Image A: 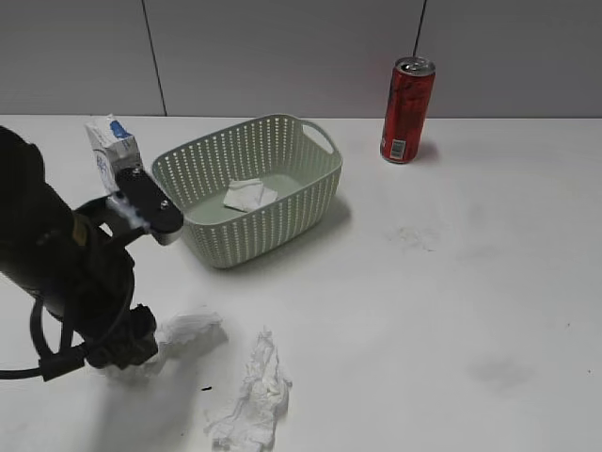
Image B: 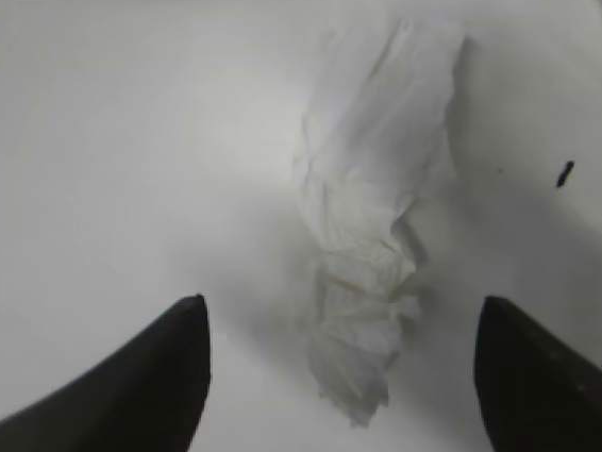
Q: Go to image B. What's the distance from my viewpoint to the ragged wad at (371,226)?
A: 6.9 inches
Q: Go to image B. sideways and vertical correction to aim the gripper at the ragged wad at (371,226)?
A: 0.5 inches to the right, 0.0 inches up
